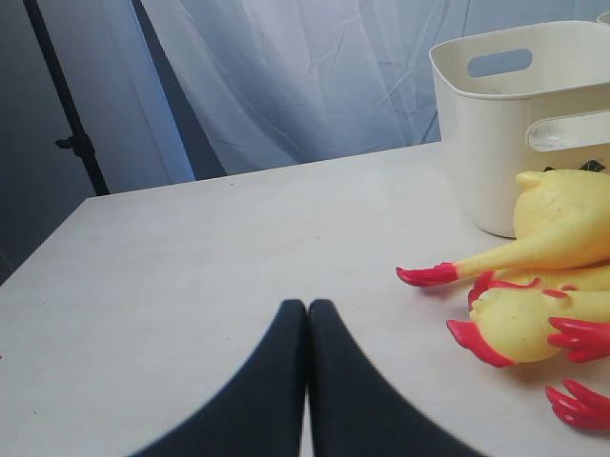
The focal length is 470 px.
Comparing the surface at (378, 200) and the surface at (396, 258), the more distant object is the surface at (378, 200).
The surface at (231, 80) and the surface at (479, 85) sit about forty-seven centimetres from each other.
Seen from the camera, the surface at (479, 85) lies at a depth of fifty-nine centimetres.
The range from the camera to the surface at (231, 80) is eighty-nine centimetres.
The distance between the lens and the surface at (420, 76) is seventy-eight centimetres.
